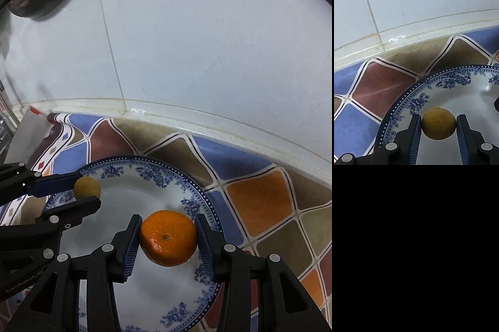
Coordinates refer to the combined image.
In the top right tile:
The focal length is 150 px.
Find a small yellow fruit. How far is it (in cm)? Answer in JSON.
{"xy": [439, 122], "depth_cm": 11.3}
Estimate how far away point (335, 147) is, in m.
0.14
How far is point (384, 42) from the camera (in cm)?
17.7
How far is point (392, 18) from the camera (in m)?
0.16
